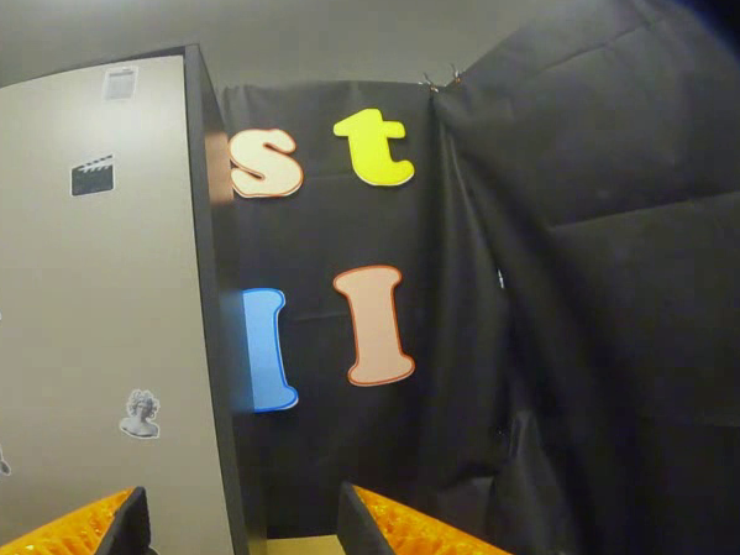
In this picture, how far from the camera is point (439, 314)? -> around 937 mm
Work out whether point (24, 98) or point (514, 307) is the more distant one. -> point (514, 307)
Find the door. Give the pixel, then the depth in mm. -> (67, 367), 267 mm
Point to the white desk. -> no white desk visible
